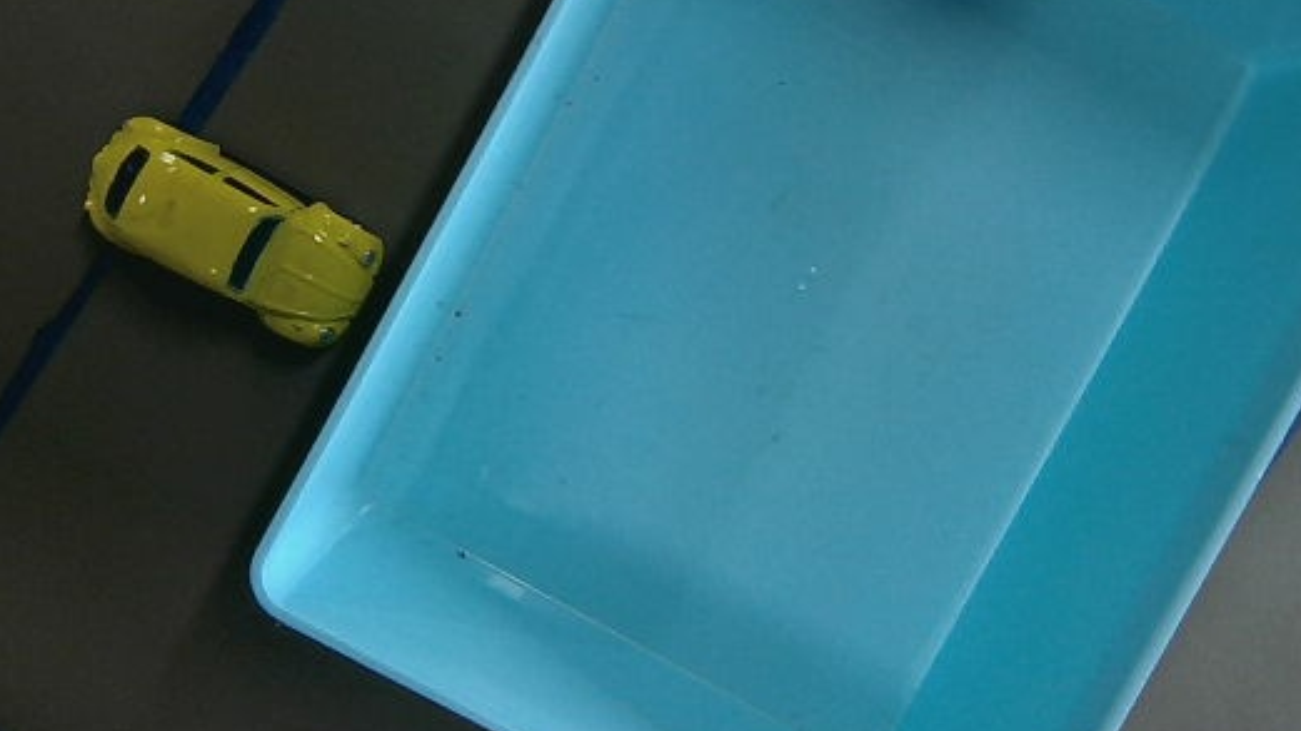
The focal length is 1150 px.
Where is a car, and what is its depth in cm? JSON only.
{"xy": [173, 200], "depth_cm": 39.0}
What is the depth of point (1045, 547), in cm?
41.0
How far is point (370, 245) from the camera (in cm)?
41.3
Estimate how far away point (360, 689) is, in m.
0.44
